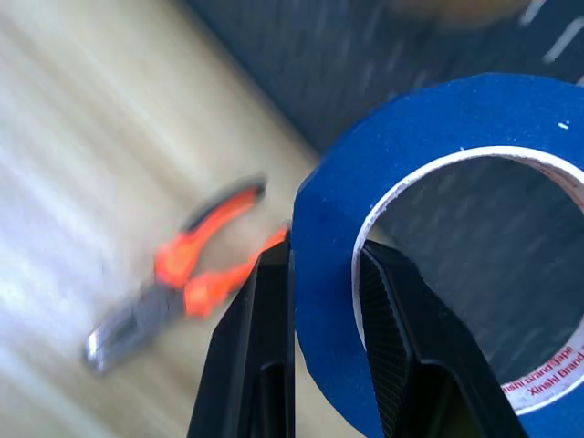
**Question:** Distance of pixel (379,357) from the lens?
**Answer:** 75 millimeters.

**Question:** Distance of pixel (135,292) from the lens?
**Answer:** 209 millimeters.

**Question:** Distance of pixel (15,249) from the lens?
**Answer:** 186 millimeters.

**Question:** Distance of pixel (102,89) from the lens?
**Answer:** 234 millimeters.

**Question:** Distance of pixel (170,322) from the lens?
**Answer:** 213 millimeters.

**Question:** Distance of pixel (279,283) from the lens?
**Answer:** 73 millimeters.

